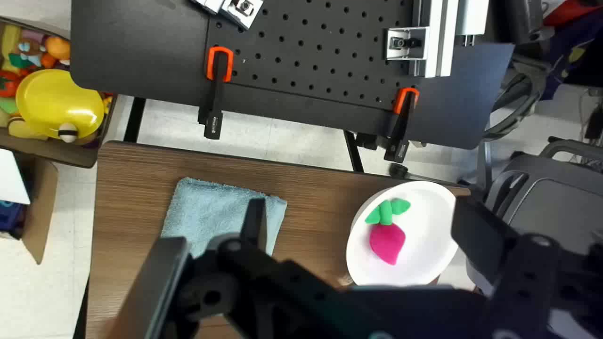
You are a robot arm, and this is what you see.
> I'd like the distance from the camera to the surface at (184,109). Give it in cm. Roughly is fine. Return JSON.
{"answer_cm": 118}
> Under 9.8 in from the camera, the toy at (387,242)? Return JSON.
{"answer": false}
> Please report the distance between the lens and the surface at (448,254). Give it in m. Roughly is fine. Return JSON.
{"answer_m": 0.63}
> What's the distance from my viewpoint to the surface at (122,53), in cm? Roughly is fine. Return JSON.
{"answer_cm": 41}
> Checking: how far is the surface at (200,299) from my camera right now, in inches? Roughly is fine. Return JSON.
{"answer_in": 4}
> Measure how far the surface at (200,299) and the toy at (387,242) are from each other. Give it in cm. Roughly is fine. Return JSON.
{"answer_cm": 54}
